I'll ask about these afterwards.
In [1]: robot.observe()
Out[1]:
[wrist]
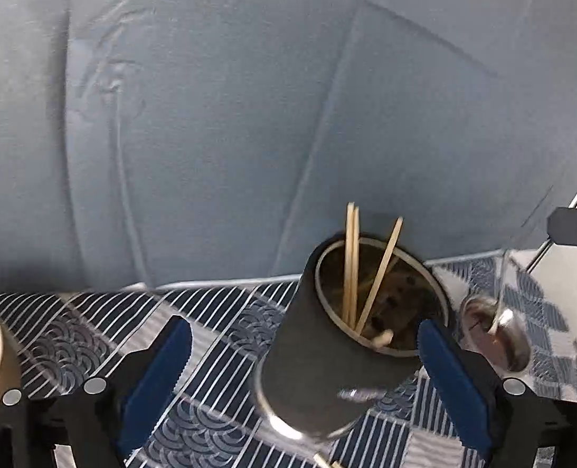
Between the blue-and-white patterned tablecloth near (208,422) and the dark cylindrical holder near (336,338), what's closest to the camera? dark cylindrical holder
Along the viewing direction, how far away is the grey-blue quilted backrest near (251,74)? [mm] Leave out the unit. 208
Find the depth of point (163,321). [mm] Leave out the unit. 306
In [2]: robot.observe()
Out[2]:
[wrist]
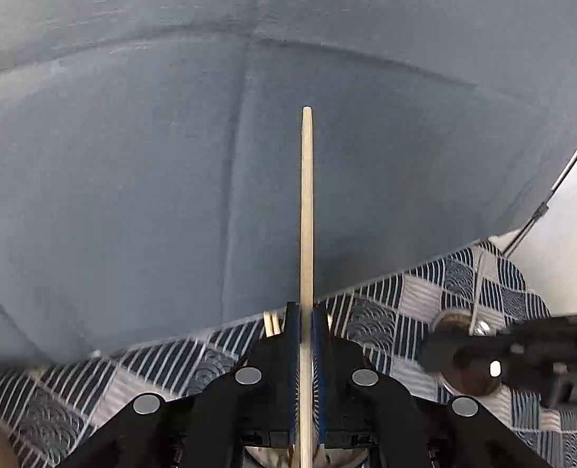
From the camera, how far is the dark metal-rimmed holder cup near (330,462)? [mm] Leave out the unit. 159
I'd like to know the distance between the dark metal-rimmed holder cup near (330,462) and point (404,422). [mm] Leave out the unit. 137
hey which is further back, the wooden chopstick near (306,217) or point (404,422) wooden chopstick near (306,217)
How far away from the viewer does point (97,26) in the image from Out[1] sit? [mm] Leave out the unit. 148
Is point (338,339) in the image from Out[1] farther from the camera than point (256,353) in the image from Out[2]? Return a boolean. True
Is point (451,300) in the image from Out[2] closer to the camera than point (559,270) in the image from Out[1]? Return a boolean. True
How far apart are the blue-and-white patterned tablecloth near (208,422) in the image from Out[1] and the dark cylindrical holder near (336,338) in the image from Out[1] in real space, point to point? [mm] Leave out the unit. 164
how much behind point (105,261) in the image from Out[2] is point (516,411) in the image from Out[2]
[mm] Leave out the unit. 144
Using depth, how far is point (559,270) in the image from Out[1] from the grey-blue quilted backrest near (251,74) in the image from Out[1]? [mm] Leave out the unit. 943
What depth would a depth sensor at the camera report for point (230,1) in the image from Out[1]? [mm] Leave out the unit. 166
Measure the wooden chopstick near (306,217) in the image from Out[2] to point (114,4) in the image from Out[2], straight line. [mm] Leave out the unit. 127
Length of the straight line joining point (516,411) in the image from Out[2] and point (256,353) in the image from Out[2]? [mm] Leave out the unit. 495
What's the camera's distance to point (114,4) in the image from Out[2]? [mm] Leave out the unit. 95
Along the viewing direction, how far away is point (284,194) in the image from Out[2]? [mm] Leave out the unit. 232
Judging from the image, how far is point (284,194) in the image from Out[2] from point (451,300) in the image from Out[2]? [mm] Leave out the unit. 390
